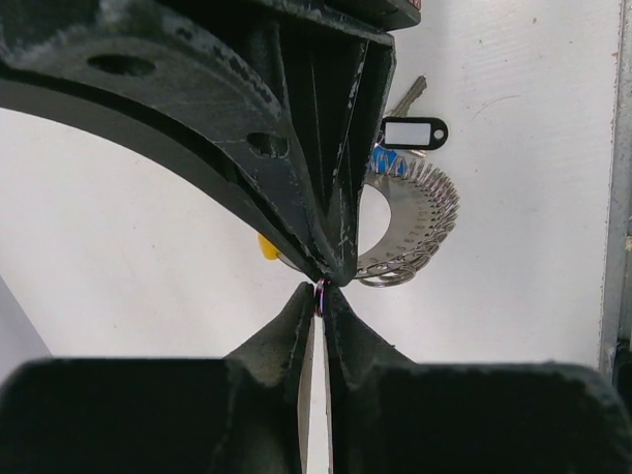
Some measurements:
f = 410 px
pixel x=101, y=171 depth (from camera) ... 0.400m
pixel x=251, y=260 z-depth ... 0.384m
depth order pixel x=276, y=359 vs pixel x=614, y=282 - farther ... pixel x=614, y=282
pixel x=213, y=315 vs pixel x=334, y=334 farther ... pixel x=213, y=315
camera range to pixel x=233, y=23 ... 0.065m
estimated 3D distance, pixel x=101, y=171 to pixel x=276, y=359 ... 0.391m
